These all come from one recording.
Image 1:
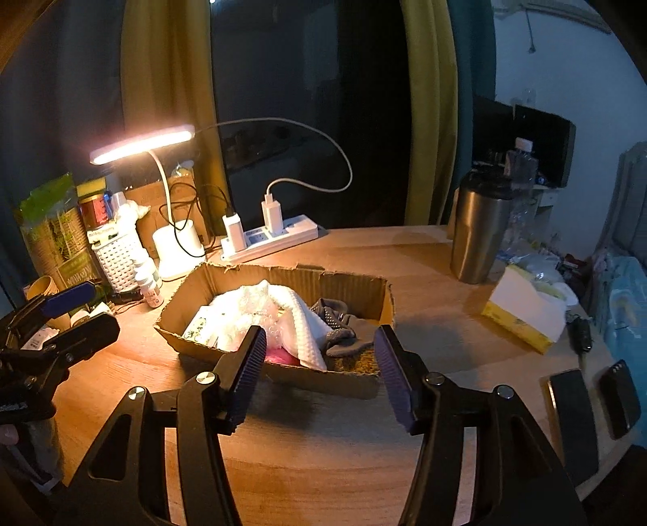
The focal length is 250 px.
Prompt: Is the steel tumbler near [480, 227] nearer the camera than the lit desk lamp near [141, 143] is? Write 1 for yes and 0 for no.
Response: 0

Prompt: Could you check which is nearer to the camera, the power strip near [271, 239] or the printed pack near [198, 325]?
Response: The printed pack

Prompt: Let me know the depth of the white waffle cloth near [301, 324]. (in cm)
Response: Approximately 23.4 centimetres

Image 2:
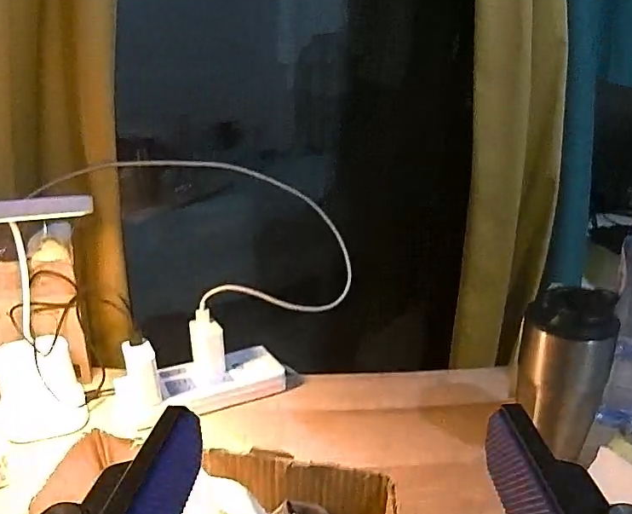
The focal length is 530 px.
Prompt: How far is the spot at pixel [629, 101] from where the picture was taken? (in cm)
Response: Approximately 128.9 centimetres

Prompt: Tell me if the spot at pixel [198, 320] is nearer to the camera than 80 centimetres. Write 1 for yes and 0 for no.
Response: 1

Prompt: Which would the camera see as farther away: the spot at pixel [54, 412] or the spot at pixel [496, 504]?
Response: The spot at pixel [54, 412]

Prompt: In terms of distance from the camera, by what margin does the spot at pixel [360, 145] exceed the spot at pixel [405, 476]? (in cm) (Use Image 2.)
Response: Approximately 58.5 centimetres

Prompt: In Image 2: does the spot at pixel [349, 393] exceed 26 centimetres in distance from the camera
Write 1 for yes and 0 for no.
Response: 1

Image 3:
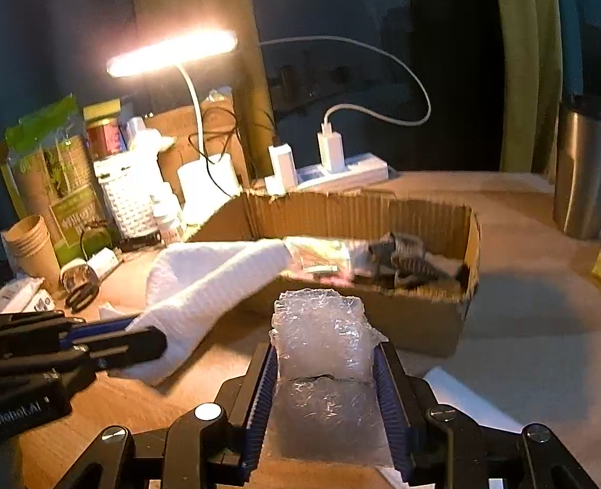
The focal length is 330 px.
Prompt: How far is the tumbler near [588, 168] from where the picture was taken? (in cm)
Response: Approximately 24.1 centimetres

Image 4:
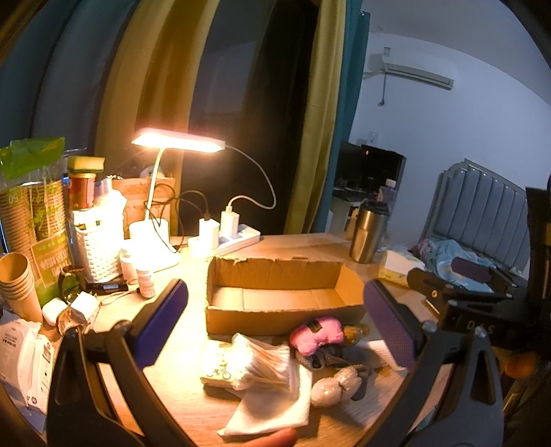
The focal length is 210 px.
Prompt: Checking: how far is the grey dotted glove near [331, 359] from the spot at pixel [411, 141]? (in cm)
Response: Approximately 221.2 centimetres

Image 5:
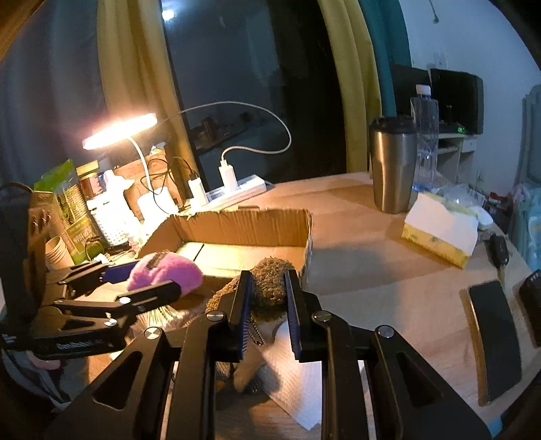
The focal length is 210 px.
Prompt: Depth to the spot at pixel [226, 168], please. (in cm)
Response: Approximately 48.5 centimetres

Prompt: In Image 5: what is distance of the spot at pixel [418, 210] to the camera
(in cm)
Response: Approximately 24.6 centimetres

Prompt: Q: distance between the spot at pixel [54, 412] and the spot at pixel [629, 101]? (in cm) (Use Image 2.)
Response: Approximately 156.6 centimetres

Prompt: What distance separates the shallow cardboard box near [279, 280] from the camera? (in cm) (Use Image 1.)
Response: Approximately 31.3 centimetres

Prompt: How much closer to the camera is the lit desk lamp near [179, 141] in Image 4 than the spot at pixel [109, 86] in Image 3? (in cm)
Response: 29.6 centimetres

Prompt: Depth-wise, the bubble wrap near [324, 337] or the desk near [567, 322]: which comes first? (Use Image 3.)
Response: The bubble wrap

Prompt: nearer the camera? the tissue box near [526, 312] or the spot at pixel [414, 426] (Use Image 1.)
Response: The spot at pixel [414, 426]

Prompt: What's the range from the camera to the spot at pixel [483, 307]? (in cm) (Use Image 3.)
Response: Approximately 24.8 centimetres

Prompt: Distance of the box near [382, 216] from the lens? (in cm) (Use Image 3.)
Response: Approximately 31.1 centimetres

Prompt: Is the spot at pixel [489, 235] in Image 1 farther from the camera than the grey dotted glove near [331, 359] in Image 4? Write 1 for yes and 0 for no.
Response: 1

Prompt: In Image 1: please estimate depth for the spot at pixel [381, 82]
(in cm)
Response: Approximately 72.0 centimetres

